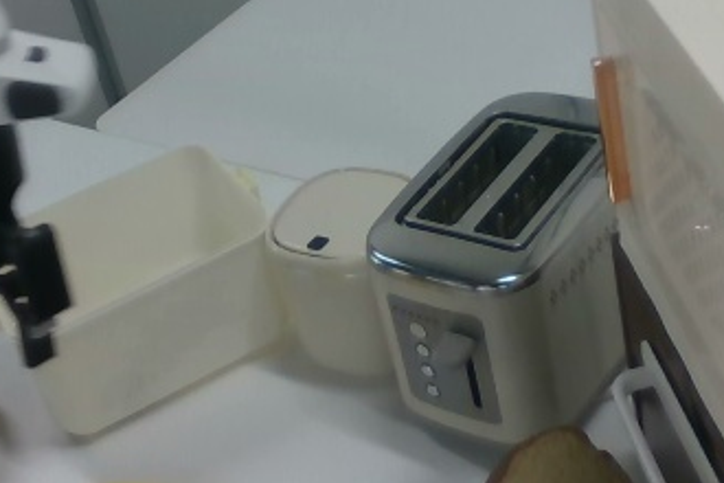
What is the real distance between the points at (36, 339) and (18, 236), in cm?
7.8
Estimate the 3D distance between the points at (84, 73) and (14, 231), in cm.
10.7
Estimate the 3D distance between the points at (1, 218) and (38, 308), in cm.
6.0
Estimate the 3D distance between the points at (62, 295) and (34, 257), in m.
0.034
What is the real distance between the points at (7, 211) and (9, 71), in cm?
9.9
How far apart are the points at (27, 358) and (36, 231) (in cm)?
9.6
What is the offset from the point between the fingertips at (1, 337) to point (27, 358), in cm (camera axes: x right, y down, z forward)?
2.6, 0.9, -4.0
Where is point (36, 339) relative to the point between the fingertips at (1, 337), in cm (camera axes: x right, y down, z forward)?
3.4, -0.5, -5.1
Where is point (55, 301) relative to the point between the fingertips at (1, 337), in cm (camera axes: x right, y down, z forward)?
5.0, -3.0, -6.7
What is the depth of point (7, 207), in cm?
82.2
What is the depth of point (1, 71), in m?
0.769
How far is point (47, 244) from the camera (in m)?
0.812
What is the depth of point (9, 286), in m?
0.833
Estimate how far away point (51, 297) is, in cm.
83.0
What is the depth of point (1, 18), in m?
0.791
